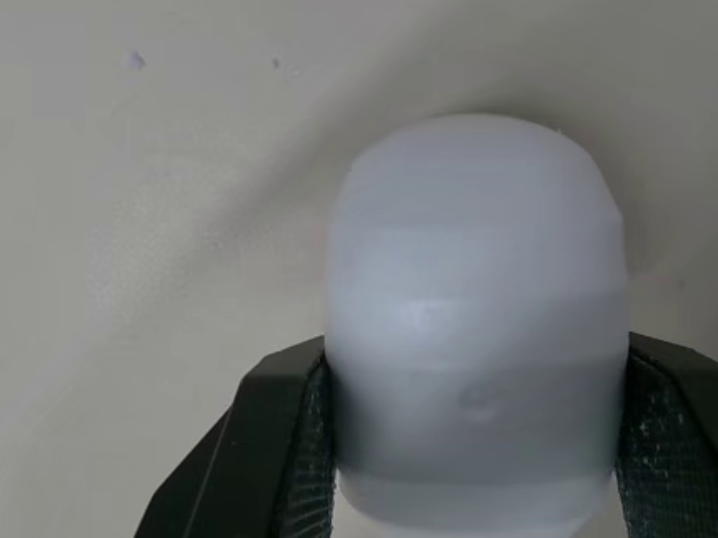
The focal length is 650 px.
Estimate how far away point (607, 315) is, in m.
0.079
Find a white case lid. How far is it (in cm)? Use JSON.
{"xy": [477, 338], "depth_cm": 7.8}
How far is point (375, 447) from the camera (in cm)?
8.3
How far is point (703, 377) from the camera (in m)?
0.073
